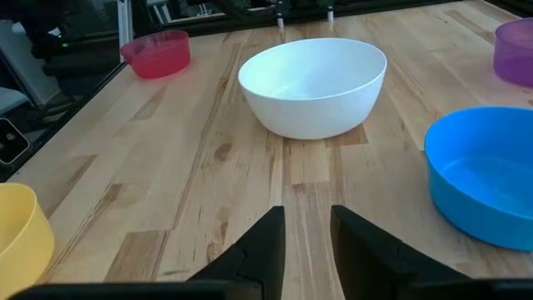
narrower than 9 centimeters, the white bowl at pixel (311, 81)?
No

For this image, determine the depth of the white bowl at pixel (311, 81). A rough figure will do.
40 centimeters

